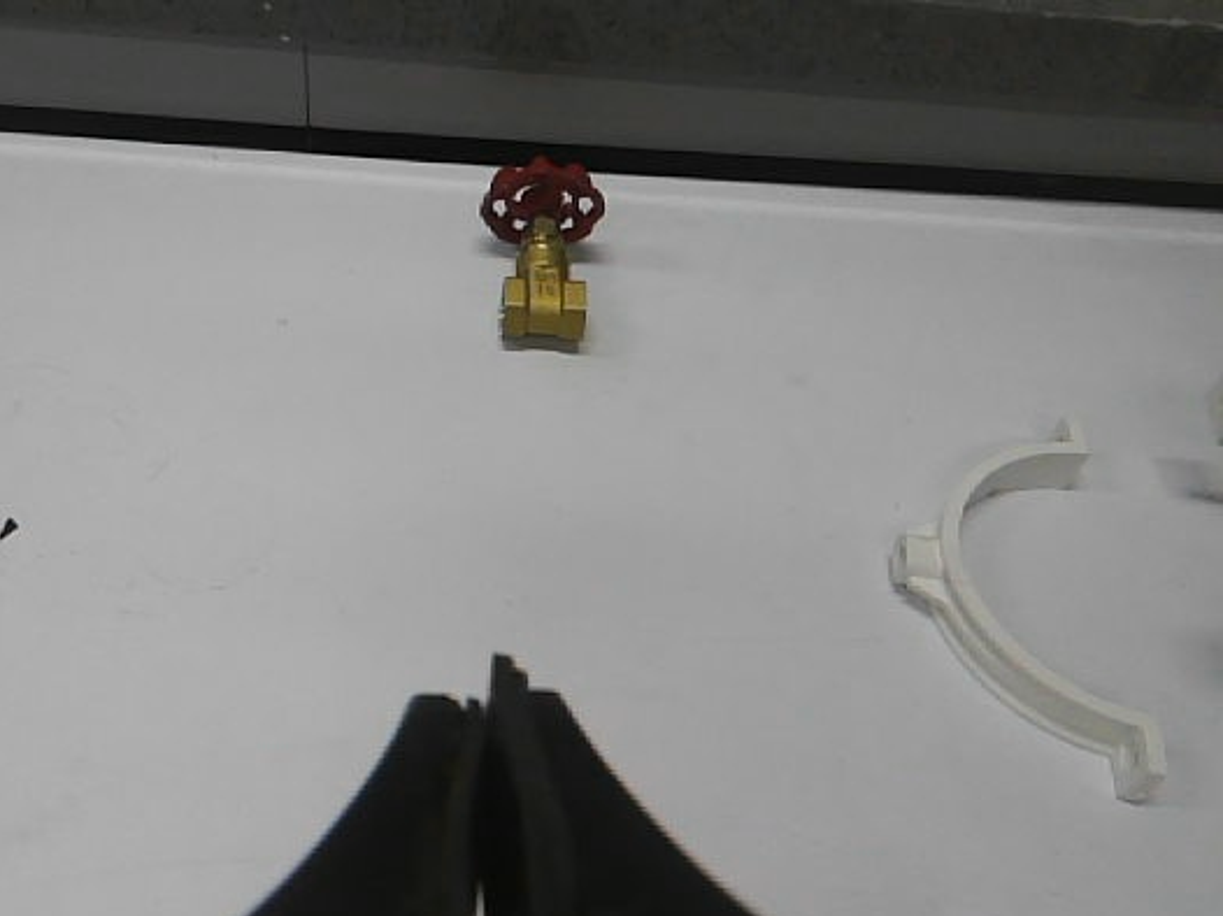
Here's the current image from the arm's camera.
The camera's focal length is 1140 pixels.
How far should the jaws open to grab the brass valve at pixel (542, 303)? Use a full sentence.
A gripper closing on the brass valve at pixel (542, 303) needs an opening of about 2.8cm.

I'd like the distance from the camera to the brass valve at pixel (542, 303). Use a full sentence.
The estimated depth of the brass valve at pixel (542, 303) from the camera is 45.8cm.

